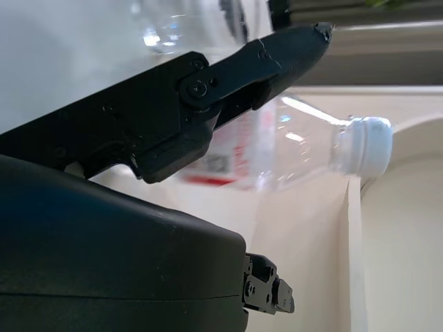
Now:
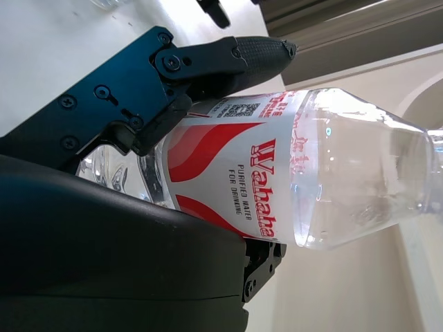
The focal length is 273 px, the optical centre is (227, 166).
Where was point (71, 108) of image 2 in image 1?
on the gripper
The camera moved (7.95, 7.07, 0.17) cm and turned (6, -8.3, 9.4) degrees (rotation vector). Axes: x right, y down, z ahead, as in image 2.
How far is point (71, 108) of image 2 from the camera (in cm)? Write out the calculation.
In image 1: it moves with the camera, so can't triangulate
Depth by eye ≈ 7.2 cm
